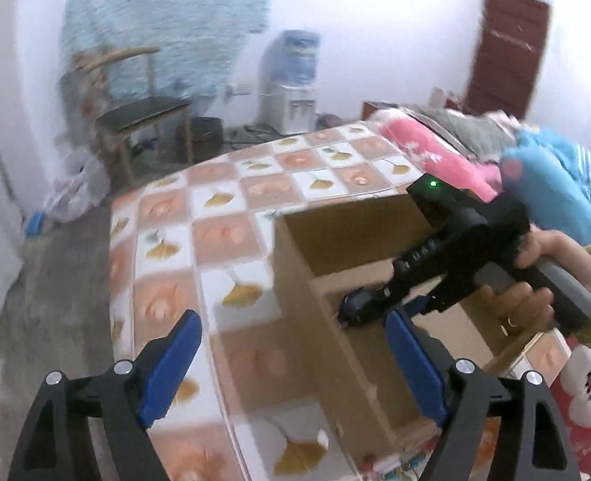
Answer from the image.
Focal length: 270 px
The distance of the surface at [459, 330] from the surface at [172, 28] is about 72.8 inches.
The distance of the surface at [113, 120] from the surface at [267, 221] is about 40.3 inches.
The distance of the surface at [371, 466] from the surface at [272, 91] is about 74.6 inches.
